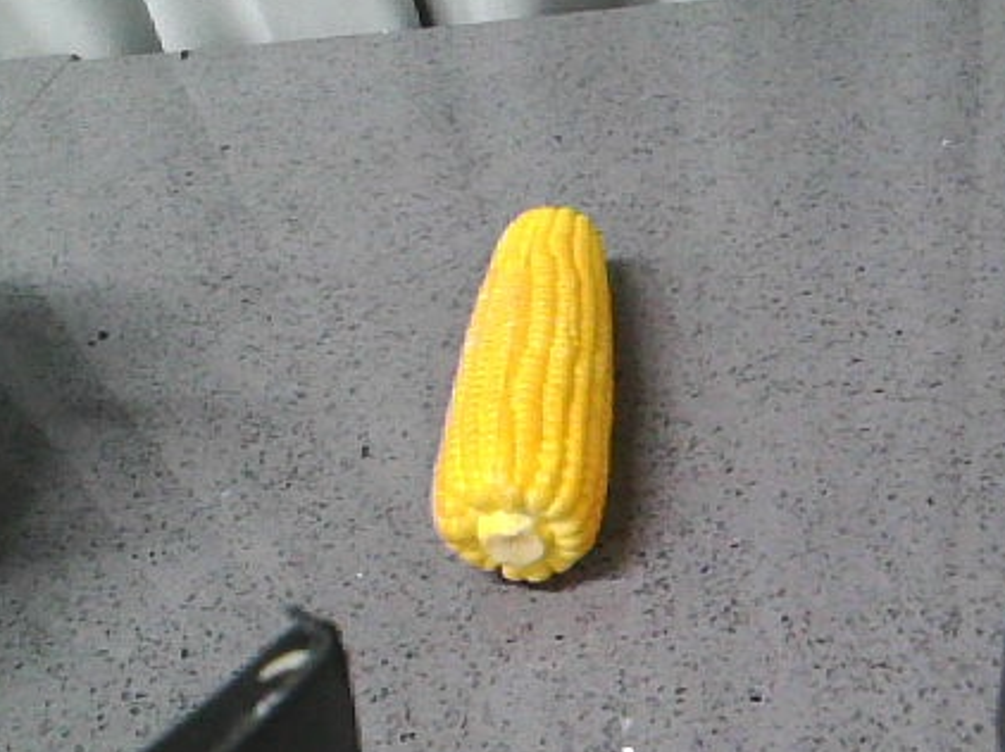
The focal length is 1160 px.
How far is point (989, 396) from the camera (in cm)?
39.3
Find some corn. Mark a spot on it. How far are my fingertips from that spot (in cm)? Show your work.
Where the fingertips would meet: at (676, 693), depth ≈ 11.7 cm
Corn: at (520, 479), depth ≈ 32.8 cm
Ahead = object depth - fingertip depth = 32.8 - 11.7 = 21.1 cm
Right of the fingertips ≈ -4.3 cm
Down from the fingertips ≈ -0.3 cm
Distance = √(ahead² + right² + down²) = √(21.1² + (-4.3)² + (-0.3)²) = 21.5 cm
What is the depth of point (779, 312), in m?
0.438
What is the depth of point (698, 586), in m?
0.350
